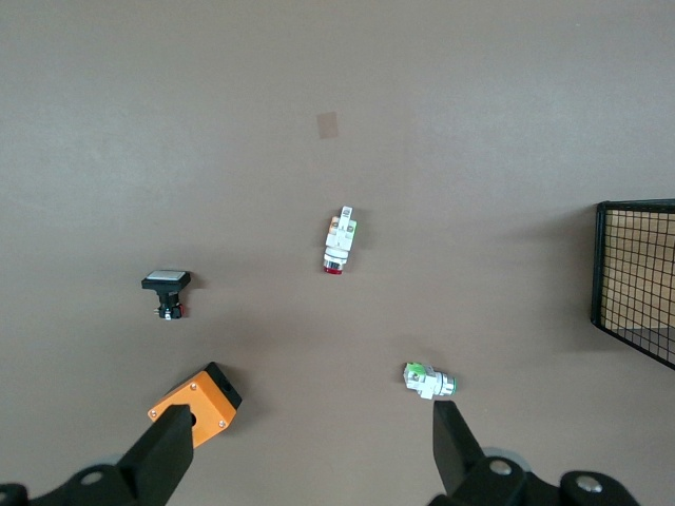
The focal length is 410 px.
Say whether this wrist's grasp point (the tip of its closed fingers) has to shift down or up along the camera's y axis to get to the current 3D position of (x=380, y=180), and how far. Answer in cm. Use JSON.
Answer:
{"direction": "up", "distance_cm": 15.6}

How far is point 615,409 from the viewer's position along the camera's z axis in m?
0.54

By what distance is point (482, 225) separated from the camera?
50.6cm

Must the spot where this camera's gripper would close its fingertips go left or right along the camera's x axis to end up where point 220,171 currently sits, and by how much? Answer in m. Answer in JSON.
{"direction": "left", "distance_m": 0.139}

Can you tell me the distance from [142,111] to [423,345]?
46.0 cm

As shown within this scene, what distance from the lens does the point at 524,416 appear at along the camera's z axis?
0.55 metres

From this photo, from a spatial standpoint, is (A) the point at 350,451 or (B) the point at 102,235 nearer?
(B) the point at 102,235

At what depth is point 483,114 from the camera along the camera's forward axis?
48.4cm

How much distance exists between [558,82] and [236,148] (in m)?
0.39

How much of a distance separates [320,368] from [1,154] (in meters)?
0.49

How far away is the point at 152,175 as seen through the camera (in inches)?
20.13

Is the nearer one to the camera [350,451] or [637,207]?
[637,207]

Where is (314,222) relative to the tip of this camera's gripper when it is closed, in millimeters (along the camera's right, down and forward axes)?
(-22, -106, 349)

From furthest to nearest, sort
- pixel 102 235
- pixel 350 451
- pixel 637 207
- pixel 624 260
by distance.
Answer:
pixel 350 451 > pixel 102 235 > pixel 624 260 > pixel 637 207

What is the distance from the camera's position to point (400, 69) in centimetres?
47.9

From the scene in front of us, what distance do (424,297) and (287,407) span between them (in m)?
0.24

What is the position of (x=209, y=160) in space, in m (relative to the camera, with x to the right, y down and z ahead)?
(-0.163, -0.120, 0.505)

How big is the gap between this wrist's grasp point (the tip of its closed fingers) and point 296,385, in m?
0.41

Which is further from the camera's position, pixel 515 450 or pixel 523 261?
pixel 515 450

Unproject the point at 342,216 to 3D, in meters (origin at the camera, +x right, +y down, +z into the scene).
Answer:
(0.002, -0.048, 0.482)

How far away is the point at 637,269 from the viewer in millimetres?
480

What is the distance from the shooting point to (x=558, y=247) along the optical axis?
507 mm

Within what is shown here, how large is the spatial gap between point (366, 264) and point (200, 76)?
304mm

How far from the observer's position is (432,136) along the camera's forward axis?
49.0 cm

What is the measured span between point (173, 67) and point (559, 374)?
62.3cm

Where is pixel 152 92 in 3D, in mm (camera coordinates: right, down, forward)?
(-230, -202, 494)

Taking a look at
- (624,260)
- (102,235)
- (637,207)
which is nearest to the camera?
(637,207)
